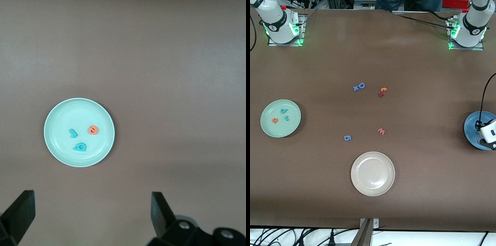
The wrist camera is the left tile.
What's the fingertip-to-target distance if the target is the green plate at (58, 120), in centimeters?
43.3 centimeters.
